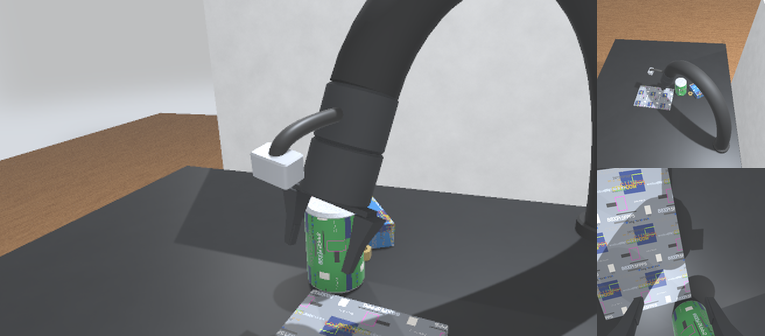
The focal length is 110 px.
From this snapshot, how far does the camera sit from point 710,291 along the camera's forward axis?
0.748 ft

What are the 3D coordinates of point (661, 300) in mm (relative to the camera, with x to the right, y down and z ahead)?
(-38, 90, 198)

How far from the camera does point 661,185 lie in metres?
0.178

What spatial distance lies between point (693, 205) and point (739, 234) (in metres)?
0.108

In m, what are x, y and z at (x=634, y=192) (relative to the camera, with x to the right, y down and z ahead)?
(-0.074, -0.092, 0.171)

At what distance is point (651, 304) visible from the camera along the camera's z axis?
0.195m

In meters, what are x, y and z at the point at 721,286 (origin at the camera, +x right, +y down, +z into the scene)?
(0.082, 0.072, 0.232)

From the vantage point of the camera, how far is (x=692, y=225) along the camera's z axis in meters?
0.206

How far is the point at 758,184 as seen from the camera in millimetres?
224

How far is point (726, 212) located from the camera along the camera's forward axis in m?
0.217

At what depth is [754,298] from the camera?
0.828 feet

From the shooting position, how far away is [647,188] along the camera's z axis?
0.572 feet

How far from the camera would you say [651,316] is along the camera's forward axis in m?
0.208

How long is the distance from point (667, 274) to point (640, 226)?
9.4 centimetres
